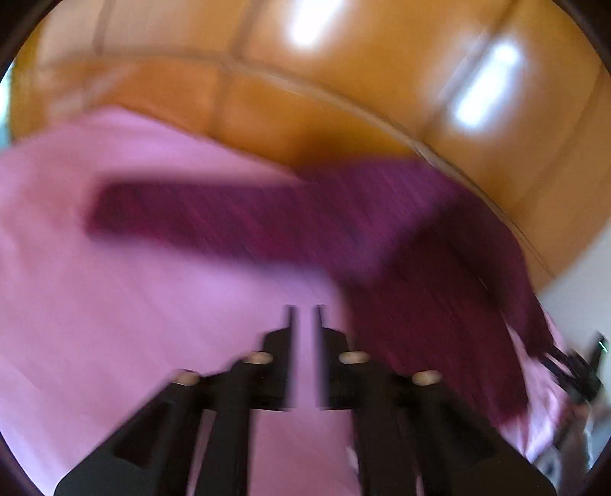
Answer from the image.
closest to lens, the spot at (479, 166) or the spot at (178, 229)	the spot at (178, 229)
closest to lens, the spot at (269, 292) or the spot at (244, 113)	the spot at (269, 292)
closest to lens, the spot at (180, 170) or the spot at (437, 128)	the spot at (180, 170)
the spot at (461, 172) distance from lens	44.1 cm
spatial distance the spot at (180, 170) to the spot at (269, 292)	20.2 cm
